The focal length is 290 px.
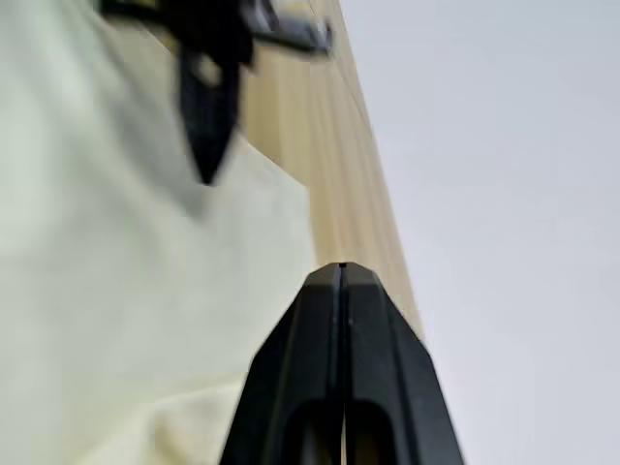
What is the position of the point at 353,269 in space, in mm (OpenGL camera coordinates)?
(10, -6, -82)

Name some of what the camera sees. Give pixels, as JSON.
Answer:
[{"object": "shirt", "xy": [126, 290]}]

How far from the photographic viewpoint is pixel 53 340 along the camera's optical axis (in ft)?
0.424

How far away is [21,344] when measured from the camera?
119 mm

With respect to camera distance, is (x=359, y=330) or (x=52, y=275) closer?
(x=359, y=330)

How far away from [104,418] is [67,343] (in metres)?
0.040

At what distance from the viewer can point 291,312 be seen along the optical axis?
0.068 m

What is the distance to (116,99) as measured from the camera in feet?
0.652

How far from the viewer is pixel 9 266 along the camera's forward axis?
0.123 m

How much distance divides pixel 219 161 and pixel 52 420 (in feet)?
0.507

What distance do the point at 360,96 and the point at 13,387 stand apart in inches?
30.00

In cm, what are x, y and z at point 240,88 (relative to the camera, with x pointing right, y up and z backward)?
(-5.1, 10.8, -19.8)

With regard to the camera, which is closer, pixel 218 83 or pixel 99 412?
pixel 99 412

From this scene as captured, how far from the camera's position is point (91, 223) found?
0.521 feet

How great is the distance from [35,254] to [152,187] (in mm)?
85

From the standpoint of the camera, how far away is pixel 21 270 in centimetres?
12.6

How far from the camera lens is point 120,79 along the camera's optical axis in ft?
0.676
